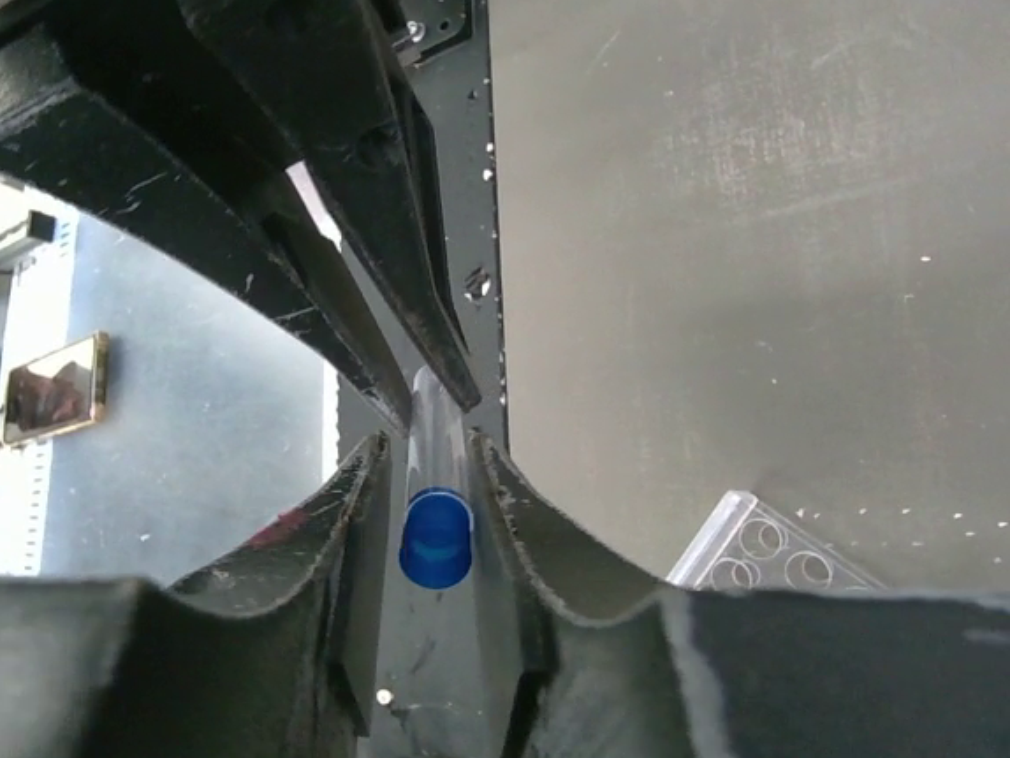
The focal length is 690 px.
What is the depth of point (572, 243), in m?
0.360
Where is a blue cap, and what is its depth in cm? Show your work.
Pixel: (437, 523)
Endpoints: (434, 588), (438, 488)
Apparent size = √((438 - 434)² + (588 - 488)²) = 100 px
Physical size ≈ 1.7 cm
Depth = focal length · physical size / apparent size = 690 · 1.7 / 100 = 11.7 cm
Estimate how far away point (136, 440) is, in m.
0.545
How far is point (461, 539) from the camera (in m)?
0.121
